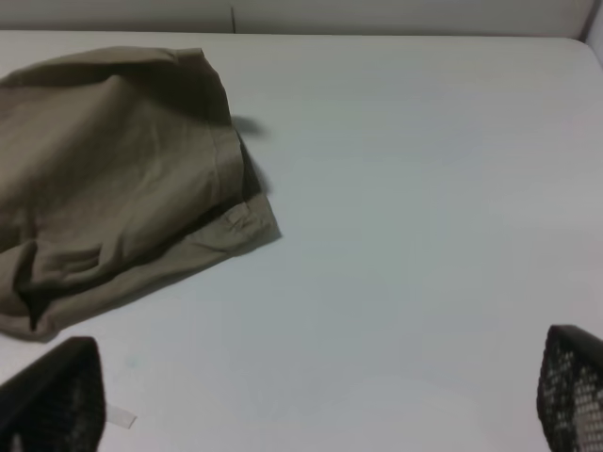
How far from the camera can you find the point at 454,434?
382mm

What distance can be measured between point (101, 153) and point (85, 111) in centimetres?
4.0

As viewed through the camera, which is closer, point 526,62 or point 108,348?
point 108,348

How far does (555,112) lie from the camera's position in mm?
599

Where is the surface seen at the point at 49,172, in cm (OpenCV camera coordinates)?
(-20.8, -4.4, 47.5)

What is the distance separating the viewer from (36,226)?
0.464m

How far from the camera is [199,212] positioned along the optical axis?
1.583 feet

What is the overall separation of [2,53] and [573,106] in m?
0.618

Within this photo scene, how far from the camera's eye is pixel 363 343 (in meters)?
0.423

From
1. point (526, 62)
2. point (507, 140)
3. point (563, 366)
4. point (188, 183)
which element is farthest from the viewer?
point (526, 62)

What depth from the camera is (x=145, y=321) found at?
43.1 centimetres

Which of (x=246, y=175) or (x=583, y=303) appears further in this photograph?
(x=246, y=175)

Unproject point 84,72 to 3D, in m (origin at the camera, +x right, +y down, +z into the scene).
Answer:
(-0.195, -0.138, 0.515)

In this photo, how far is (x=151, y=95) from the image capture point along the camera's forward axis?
0.530 meters

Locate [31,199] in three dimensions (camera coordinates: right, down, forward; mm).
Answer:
(-218, -22, 464)

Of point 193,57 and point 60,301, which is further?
point 193,57

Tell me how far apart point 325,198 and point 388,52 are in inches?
9.44

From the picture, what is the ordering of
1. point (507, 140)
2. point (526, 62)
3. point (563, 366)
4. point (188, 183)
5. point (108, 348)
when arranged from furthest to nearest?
point (526, 62), point (507, 140), point (188, 183), point (108, 348), point (563, 366)

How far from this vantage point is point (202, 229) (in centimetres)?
48.4

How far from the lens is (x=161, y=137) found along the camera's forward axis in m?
0.534

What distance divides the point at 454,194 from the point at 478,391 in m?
0.187

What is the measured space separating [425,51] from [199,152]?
30.4 centimetres

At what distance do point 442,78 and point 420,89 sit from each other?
33 millimetres
